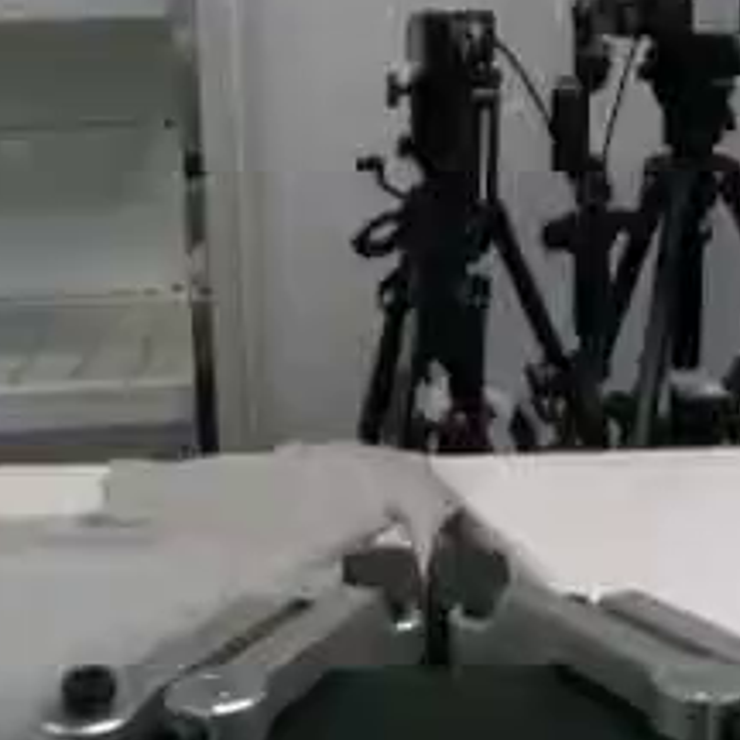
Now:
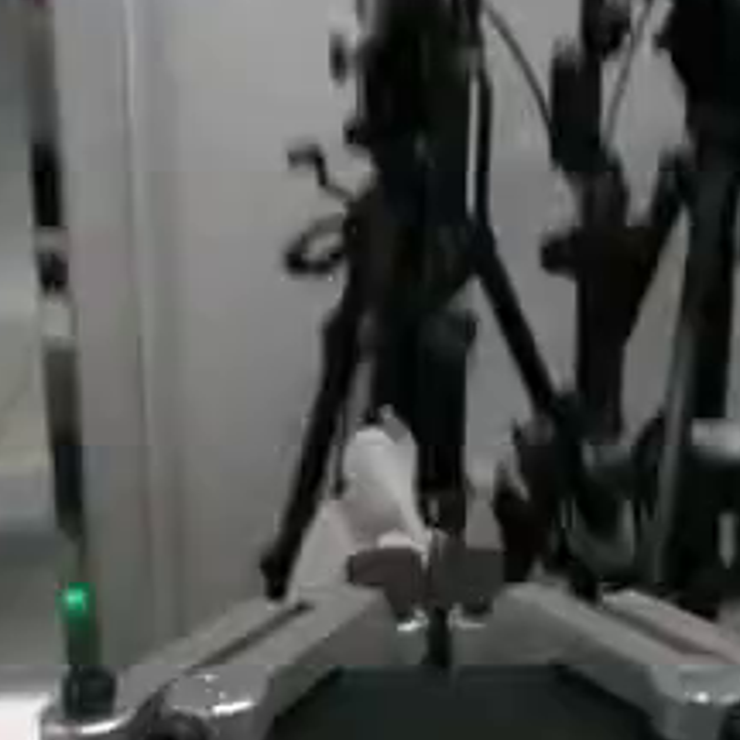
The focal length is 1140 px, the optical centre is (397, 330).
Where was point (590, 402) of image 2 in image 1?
[587, 350]
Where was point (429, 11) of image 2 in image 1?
[455, 59]
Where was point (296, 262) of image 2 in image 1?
[363, 243]
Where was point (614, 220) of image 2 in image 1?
[598, 209]
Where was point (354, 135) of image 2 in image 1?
[406, 148]
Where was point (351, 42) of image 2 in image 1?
[402, 80]
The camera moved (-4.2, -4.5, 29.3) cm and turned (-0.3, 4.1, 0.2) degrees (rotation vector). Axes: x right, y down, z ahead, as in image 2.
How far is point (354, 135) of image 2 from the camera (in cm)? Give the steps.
Match in image 1: (406, 148)
Lens distortion: small
With the camera's turn undone = (406, 148) rotated by (0.3, -4.1, -0.2) degrees = (324, 142)
Disparity in x = 324 - 354 = -30 px
Pixels from centre = 324 - 397 = -73 px
Depth = (focal length * move right - pixels from centre * move ahead) / disparity = (1140 * (-4.2) - (-73) * 29.3) / (-30) = (-4788 - (-2138.9)) / (-30) = -2649.1 / (-30) = 88.3 cm
